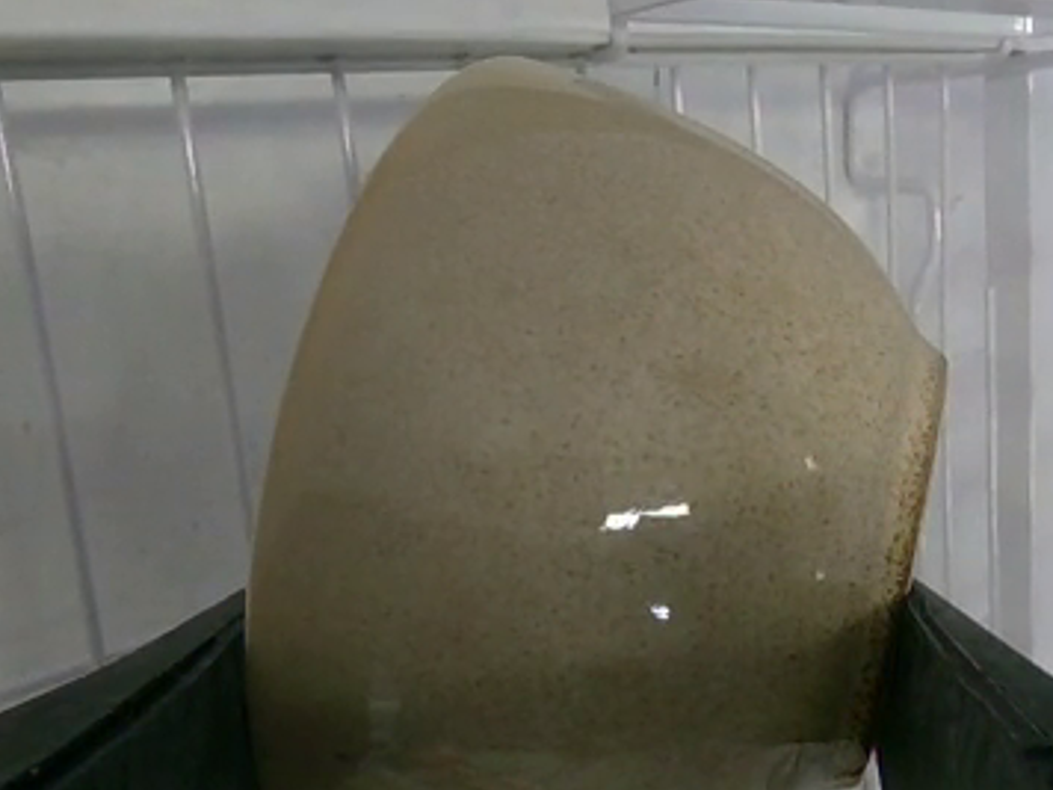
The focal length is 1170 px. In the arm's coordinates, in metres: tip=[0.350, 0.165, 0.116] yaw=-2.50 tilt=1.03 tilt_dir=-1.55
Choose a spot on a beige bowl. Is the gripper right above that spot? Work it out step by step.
Beige bowl: at (578, 525)
Spot straight below the gripper: (588, 603)
Offset right in the image ~ -0.023 m
Offset up in the image ~ 0.016 m
Image right, in the arm's axes = (cos(yaw), sin(yaw)) = (cos(-2.50), sin(-2.50)) = (-0.801, -0.598)
Image up, in the arm's axes = (-sin(yaw), cos(yaw)) = (0.598, -0.801)
Move = offset right * image right + offset up * image up = -0.023 * (-0.801, -0.598) + 0.016 * (0.598, -0.801) = (0.028, 0.001) m
New position = tip + move = (0.350, 0.165) + (0.028, 0.001) = (0.378, 0.166) m
Distance to move = sqrt(0.028**2 + 0.001**2) = 0.028 m
Lined up (within 0.02 m)? 0.028 >= 0.02, so no
